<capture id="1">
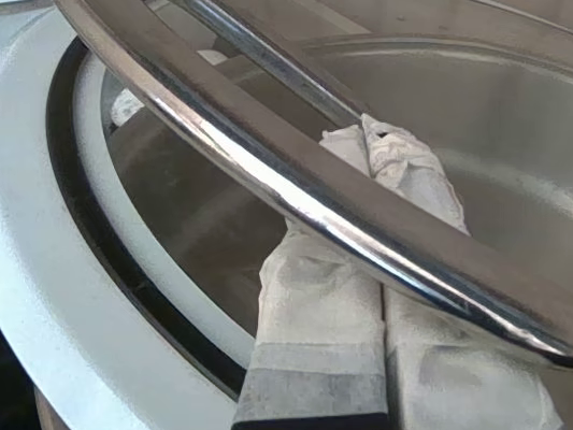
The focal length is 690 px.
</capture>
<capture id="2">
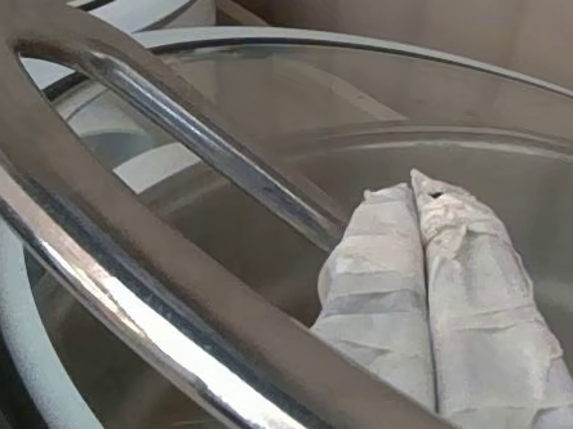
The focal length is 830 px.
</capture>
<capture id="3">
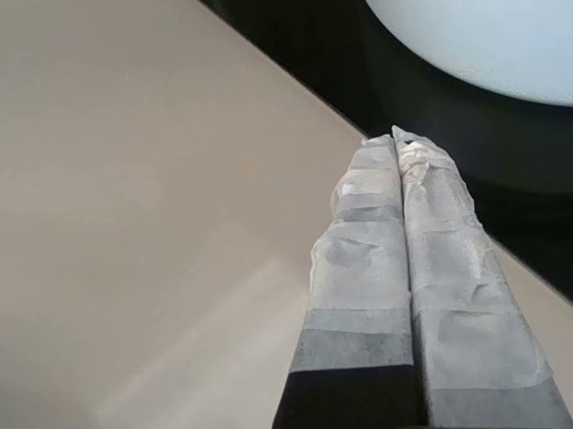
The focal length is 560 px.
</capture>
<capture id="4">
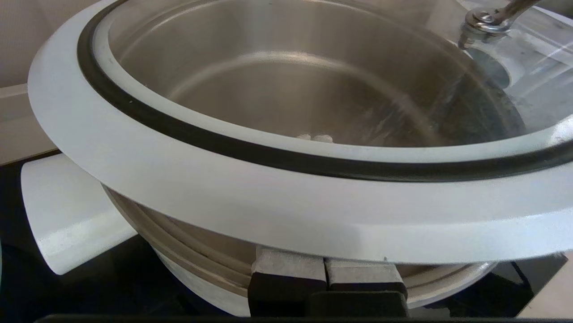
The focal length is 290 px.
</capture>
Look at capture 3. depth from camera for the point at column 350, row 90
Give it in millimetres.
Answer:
363 mm.
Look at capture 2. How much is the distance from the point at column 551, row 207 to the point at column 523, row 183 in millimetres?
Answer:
17 mm.
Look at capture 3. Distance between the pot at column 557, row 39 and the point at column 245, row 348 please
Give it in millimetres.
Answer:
235 mm.
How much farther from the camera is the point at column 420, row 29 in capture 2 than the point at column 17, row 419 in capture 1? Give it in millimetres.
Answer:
210 mm.
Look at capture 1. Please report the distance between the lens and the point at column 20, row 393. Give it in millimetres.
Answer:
343 mm.
